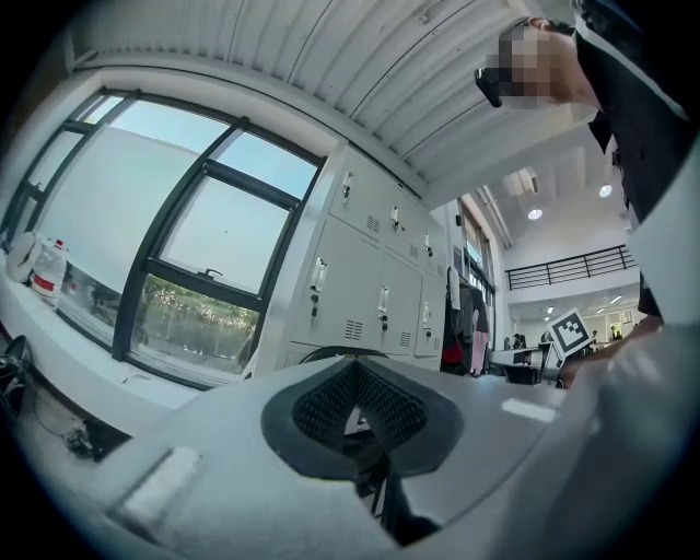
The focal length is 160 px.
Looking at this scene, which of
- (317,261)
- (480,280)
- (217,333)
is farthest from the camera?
(480,280)

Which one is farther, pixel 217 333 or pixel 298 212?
pixel 298 212

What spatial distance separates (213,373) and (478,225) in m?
6.769

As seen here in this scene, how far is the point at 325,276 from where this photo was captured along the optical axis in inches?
20.62

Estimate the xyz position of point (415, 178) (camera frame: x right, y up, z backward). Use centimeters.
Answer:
(76.0, 115.4, -175.8)

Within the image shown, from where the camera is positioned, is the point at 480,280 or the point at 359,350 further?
the point at 480,280

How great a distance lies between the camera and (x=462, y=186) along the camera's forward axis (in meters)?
1.489

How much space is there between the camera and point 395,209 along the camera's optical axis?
803mm

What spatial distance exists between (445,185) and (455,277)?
106.4 centimetres

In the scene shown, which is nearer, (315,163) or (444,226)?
(315,163)

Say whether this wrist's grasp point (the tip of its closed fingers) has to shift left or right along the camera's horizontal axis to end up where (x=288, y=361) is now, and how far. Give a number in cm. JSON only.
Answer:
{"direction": "left", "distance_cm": 18.3}

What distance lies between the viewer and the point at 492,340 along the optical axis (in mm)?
3935

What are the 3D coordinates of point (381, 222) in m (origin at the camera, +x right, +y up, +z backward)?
(0.133, 0.236, -0.721)

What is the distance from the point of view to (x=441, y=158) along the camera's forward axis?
1.476 m

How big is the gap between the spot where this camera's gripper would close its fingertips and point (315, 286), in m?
0.406

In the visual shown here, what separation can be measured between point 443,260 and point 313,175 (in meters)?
1.379

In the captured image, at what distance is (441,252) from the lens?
3.335 ft

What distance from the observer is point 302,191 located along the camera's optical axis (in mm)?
1348

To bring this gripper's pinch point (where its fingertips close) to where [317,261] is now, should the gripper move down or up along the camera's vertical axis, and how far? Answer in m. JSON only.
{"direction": "up", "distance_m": 0.094}

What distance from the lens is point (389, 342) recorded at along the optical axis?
63.1 cm

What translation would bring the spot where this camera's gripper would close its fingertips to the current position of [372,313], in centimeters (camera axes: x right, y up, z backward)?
(6.9, -9.1, -49.5)

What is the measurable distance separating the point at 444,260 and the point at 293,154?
1.651 metres

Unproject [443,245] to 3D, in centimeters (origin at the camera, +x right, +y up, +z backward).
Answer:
(63.7, 20.3, -105.6)

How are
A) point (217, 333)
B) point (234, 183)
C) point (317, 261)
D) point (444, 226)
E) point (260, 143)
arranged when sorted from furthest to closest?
point (444, 226) → point (260, 143) → point (234, 183) → point (217, 333) → point (317, 261)

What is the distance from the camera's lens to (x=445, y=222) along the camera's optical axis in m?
2.197

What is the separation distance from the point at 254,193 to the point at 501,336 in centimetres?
647.5

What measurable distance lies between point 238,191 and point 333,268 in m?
1.112
